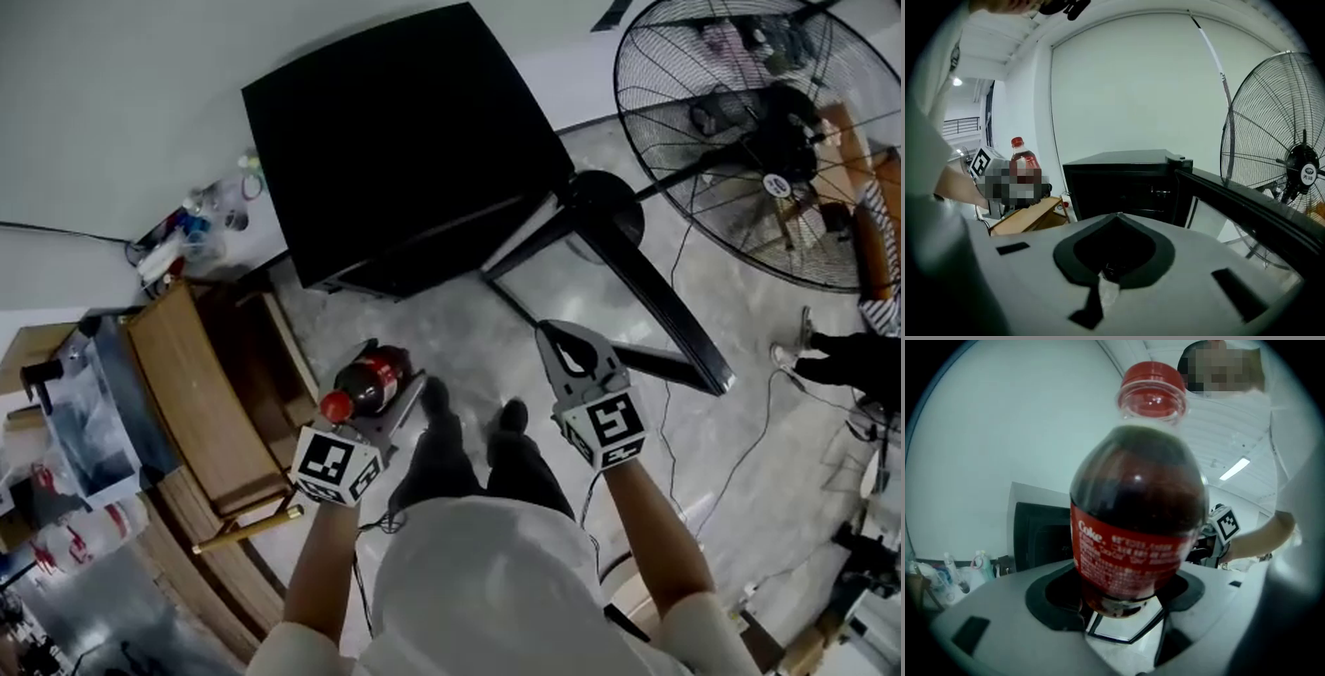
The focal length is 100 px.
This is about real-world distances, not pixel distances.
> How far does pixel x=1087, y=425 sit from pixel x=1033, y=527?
88.0 centimetres
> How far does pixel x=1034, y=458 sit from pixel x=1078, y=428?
40.4 centimetres
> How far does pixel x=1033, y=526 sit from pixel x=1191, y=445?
299.9 centimetres
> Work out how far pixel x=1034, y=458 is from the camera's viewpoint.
46.4 centimetres
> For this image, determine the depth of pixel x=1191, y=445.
179.3 centimetres
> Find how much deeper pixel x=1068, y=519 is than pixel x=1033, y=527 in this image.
5.5 centimetres
